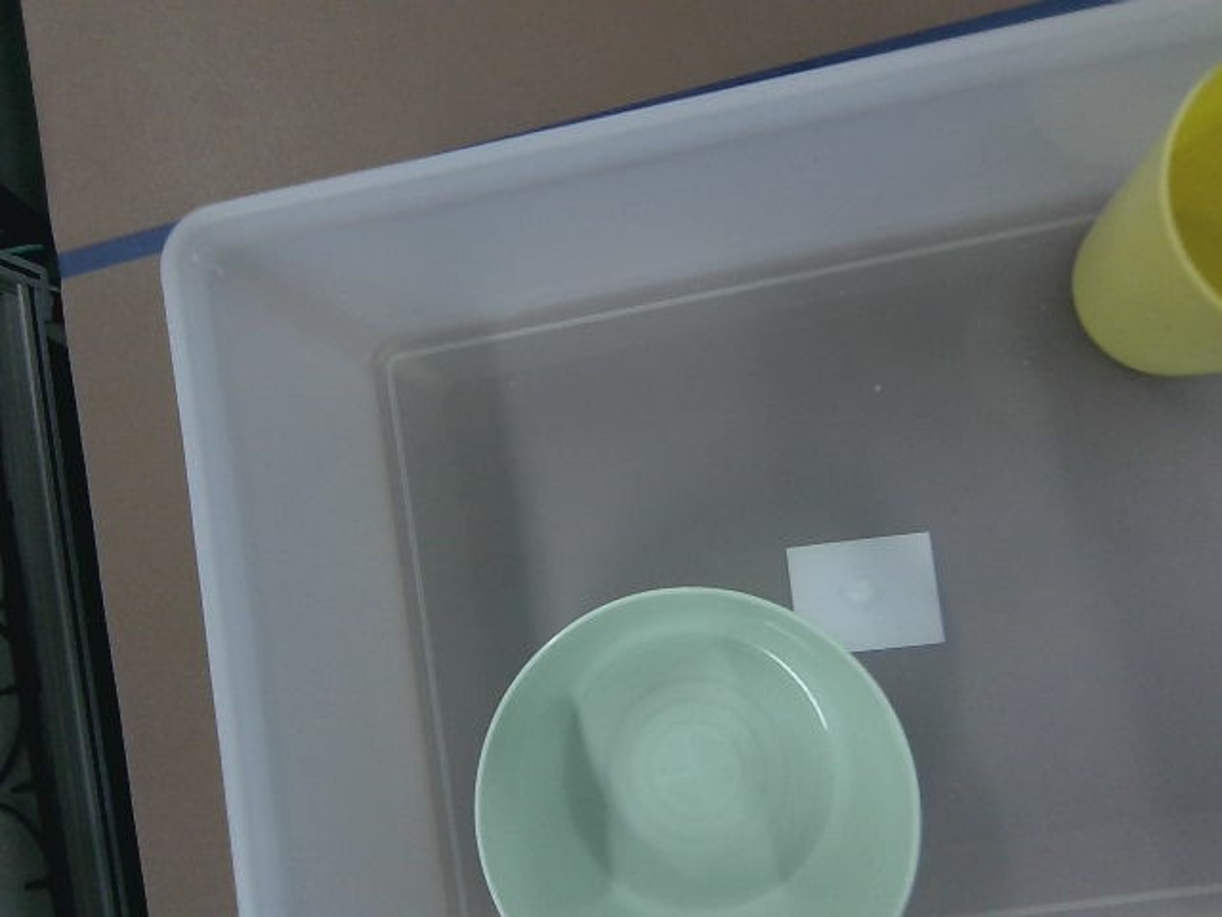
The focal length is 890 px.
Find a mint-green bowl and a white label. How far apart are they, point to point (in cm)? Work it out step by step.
Mint-green bowl: pixel (697, 765), depth ≈ 27.8 cm
White label: pixel (867, 591), depth ≈ 28.0 cm
Offset across the image ≈ 7.6 cm
Depth offset = 28.0 - 27.8 = 0.2 cm
Distance = √(offset across the image² + depth offset²) = √(7.6² + 0.2²) = 7.6 cm
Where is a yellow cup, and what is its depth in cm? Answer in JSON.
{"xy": [1154, 249], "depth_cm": 21.2}
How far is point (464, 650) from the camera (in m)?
0.297
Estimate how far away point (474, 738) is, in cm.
29.5
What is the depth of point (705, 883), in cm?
27.7
